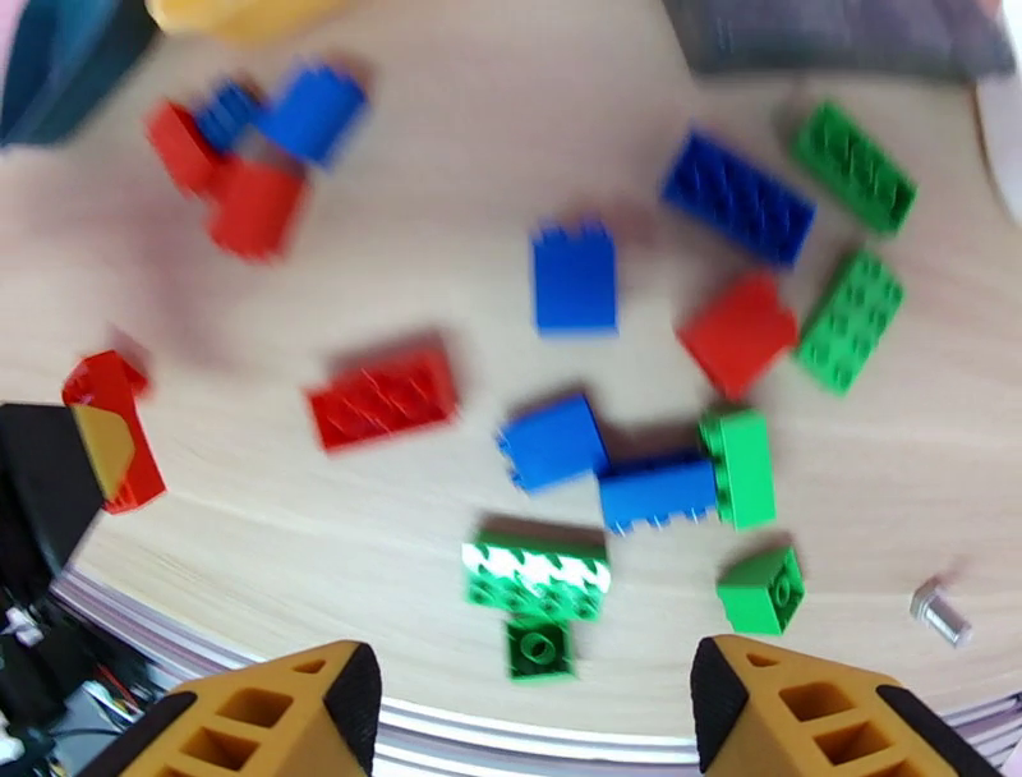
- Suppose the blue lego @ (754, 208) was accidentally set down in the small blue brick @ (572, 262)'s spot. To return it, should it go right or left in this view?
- right
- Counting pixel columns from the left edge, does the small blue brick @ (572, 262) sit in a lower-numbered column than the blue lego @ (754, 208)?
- yes
